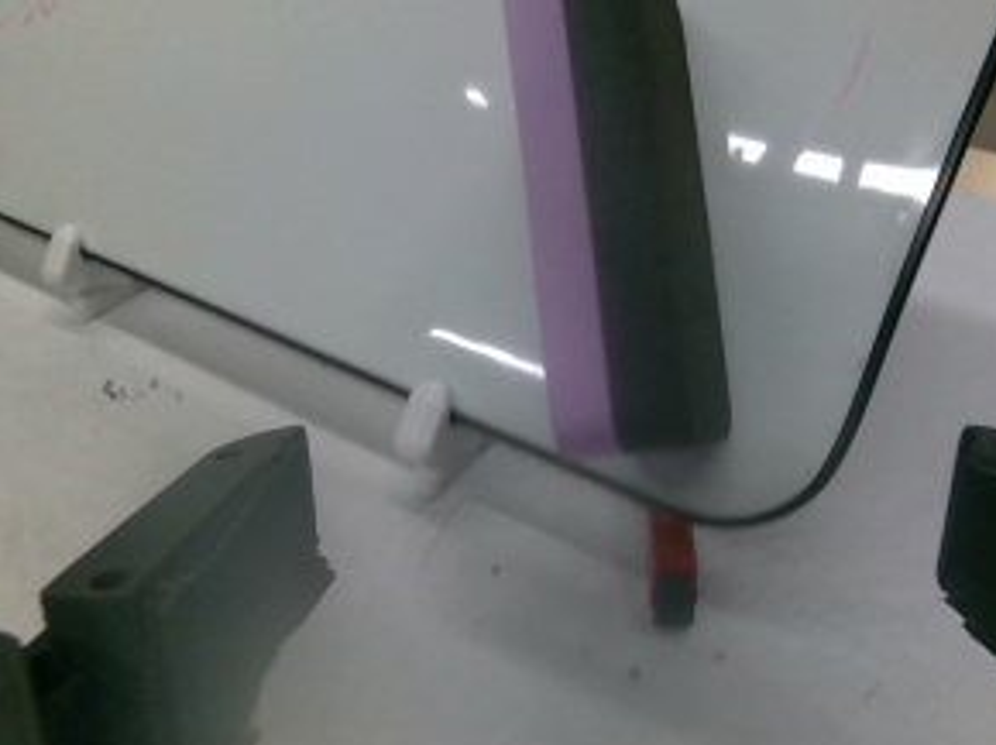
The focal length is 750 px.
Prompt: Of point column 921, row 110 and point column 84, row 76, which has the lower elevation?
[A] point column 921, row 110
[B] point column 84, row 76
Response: B

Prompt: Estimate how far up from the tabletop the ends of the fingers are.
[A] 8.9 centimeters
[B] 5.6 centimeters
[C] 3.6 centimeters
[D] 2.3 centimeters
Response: A

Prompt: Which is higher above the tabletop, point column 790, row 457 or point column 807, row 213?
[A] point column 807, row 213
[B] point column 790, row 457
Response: A

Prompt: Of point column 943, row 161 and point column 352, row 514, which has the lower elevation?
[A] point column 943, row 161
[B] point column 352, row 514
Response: B

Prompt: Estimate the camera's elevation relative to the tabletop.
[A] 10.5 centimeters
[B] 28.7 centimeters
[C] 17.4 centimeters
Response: C

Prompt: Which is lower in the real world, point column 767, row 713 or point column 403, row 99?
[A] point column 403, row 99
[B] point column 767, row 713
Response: B

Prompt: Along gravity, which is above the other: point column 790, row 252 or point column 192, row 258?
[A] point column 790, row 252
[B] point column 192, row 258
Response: A

